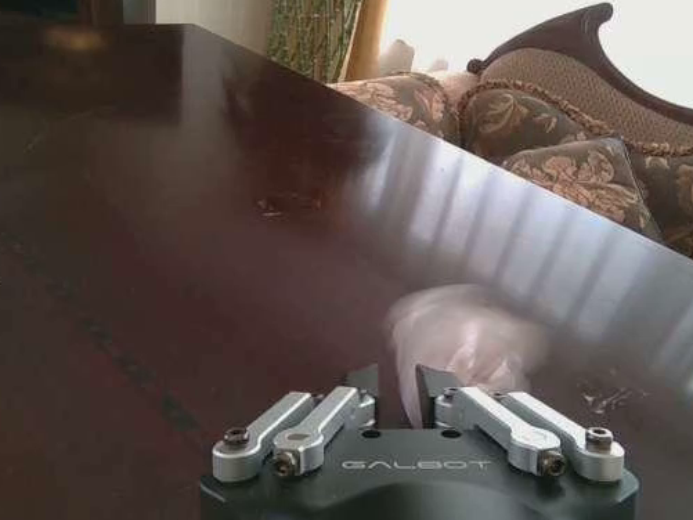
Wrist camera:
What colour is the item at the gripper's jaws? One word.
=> Pale
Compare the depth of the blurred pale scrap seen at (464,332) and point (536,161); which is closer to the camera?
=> blurred pale scrap seen at (464,332)
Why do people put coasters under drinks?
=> To protect the surface from marks
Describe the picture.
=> A robot gripper reaches over a dark, glossy tabletop near a blurry pale item, with a patterned sofa in the background.
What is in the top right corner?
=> It is a sofa with a carved wooden frame and floral cushions.
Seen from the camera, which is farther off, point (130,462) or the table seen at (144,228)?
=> table seen at (144,228)
